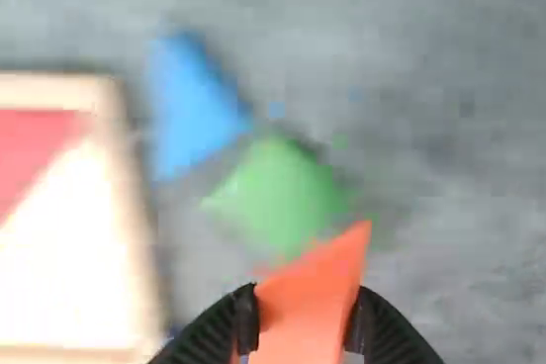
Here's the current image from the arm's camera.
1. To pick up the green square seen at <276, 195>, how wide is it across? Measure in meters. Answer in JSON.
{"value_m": 0.038}
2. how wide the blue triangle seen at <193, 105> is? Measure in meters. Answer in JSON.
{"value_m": 0.030}
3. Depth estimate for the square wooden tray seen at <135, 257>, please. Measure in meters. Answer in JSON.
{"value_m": 0.168}
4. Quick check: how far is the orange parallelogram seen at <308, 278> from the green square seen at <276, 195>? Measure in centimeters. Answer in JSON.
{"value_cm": 4.7}
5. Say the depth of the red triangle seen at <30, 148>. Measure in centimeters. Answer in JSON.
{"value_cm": 15.0}
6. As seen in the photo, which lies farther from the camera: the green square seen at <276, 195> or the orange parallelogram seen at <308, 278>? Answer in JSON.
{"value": "green square"}
